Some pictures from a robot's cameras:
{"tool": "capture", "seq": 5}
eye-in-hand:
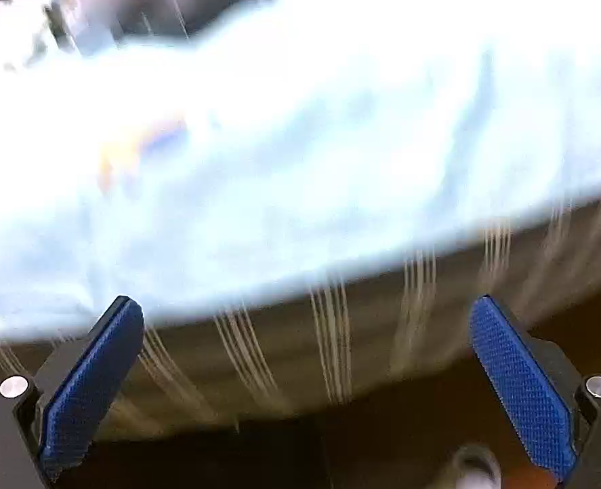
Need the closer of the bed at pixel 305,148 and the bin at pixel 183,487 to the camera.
bed
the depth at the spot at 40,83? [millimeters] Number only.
217
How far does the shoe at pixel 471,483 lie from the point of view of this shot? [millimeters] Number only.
414
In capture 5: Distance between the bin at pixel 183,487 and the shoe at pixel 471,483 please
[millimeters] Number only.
351
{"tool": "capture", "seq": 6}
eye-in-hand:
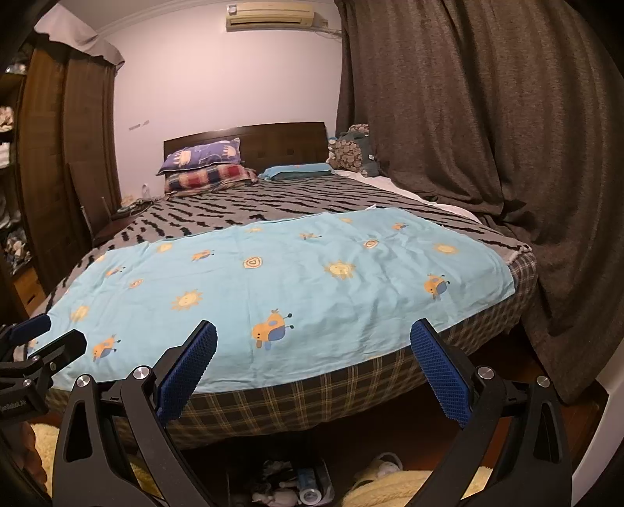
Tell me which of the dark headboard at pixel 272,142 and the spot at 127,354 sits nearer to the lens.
spot at 127,354
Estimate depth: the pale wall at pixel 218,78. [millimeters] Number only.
1600
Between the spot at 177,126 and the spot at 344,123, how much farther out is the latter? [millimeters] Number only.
352
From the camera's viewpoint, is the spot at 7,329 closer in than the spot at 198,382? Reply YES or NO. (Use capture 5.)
YES.
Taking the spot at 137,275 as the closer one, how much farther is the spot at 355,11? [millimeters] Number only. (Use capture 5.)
41
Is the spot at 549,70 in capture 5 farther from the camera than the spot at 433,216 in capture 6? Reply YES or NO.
NO.
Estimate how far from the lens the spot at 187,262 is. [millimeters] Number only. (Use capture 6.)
538
